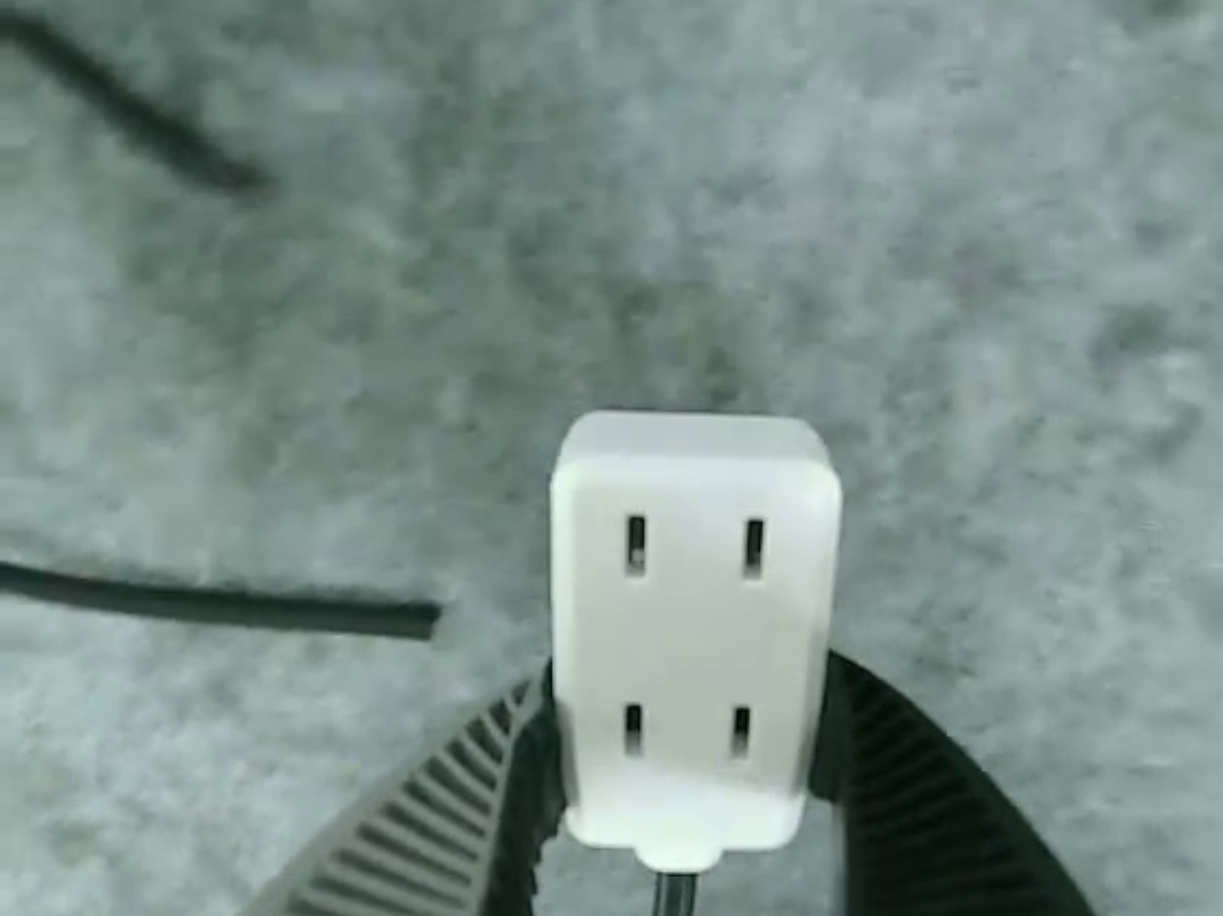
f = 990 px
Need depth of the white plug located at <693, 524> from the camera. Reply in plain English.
From where the picture was taken, the white plug located at <693, 524> is about 10.3 cm away.
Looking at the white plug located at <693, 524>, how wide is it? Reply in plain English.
The white plug located at <693, 524> measures 3.0 cm across.
